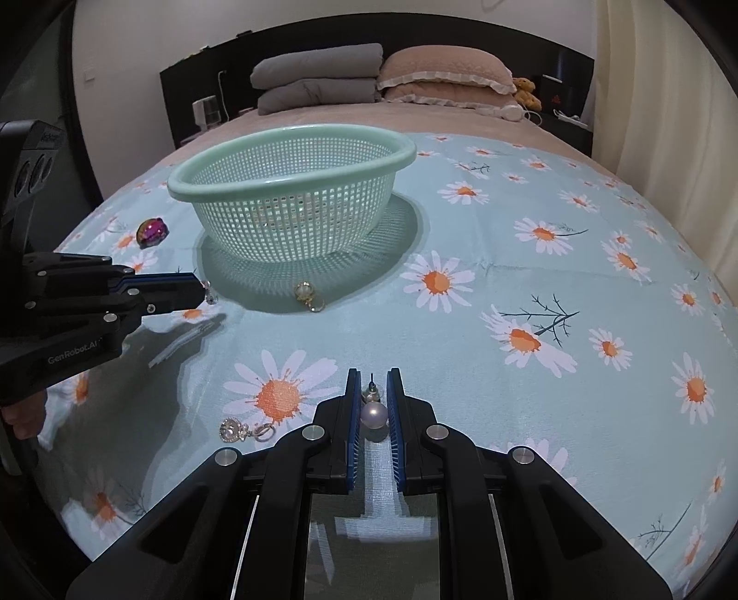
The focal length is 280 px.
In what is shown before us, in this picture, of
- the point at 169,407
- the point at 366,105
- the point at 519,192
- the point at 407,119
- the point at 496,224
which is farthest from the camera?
the point at 366,105

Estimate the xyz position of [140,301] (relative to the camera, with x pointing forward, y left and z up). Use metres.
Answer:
(0.111, 0.116, 0.003)

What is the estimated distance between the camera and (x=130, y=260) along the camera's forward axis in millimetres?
238

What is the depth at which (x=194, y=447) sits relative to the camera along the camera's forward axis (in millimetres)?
115

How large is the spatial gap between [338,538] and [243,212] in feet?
0.567

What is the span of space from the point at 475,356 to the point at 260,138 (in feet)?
0.981

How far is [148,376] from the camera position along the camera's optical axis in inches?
5.49

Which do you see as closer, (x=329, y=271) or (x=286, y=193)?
(x=286, y=193)

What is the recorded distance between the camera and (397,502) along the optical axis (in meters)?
0.099

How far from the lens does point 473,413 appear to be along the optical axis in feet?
0.416

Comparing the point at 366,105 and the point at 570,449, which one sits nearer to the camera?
the point at 570,449

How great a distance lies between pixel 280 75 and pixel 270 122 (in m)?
0.448

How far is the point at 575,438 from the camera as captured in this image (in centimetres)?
10.7

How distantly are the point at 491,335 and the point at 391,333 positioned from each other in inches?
2.46

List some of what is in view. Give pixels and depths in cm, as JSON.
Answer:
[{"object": "green basket", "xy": [295, 159], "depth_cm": 28.9}, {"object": "small silver earring", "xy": [210, 293], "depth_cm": 16.0}, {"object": "pearl earring", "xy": [373, 415], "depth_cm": 11.2}]

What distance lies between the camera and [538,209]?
0.866ft

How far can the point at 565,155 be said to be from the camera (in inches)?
19.91

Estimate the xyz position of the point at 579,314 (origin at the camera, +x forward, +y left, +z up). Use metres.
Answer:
(0.170, -0.157, -0.005)
